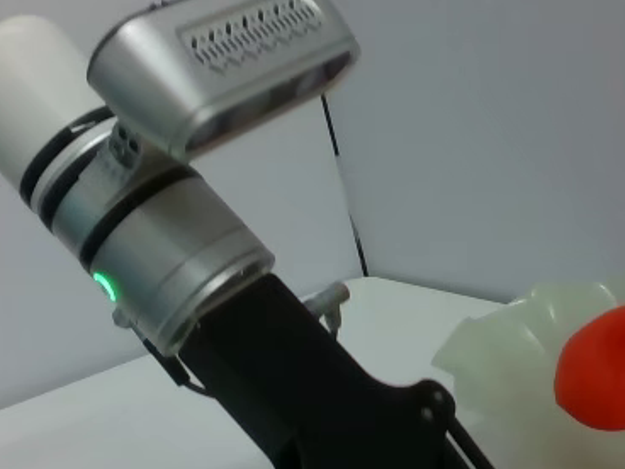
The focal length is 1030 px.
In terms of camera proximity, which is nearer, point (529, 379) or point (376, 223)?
point (529, 379)

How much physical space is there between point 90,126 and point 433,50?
0.463 m

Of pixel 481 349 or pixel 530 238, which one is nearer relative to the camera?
pixel 481 349

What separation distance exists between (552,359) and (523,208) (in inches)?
7.27

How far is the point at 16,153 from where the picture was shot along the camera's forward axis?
38.5cm

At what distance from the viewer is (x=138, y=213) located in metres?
0.361

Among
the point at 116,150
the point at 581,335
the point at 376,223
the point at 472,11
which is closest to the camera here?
the point at 116,150

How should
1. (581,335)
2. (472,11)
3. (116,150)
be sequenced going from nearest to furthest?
(116,150) → (581,335) → (472,11)

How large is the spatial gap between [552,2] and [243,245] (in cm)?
38.4

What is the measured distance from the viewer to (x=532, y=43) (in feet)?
2.284

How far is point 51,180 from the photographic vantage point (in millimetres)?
375

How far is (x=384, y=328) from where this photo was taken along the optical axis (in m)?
0.828

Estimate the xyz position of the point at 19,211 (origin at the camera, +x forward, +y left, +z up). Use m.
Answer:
(0.861, 0.242, 0.019)

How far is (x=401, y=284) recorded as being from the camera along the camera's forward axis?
3.088 feet

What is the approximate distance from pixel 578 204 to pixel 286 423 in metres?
0.422

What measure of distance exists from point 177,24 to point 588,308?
1.288ft

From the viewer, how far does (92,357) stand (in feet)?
2.972

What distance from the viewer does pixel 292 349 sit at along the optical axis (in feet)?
1.158

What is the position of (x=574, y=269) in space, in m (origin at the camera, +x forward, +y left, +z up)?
(0.734, -0.188, -0.025)

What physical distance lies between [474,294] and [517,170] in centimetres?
14.2

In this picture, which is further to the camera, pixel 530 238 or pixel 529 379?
pixel 530 238

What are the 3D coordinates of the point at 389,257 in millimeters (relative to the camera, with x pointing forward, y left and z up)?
(959, -72, -21)

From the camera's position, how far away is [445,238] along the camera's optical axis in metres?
0.868
